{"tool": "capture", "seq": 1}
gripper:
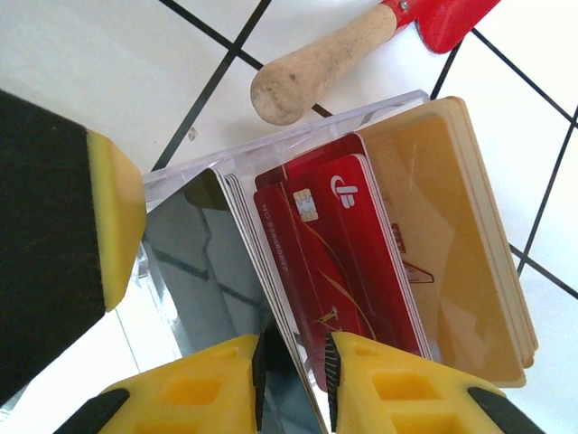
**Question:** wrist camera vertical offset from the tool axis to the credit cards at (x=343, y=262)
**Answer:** up by 1.0 centimeters

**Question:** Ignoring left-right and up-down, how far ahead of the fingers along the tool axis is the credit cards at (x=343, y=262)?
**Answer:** 2.7 centimeters

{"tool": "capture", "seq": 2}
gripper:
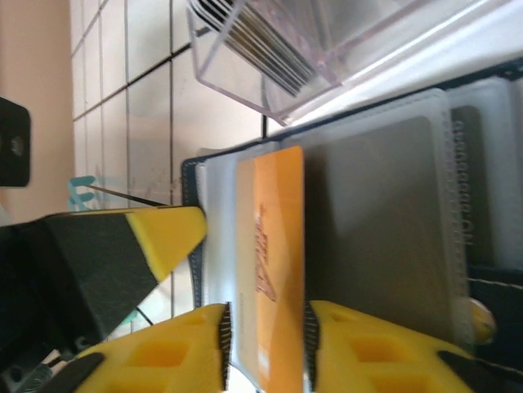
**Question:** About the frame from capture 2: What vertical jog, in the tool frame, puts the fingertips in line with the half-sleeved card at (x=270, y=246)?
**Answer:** up by 1.2 centimeters

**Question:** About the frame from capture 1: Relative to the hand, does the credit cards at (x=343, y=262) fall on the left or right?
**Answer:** right

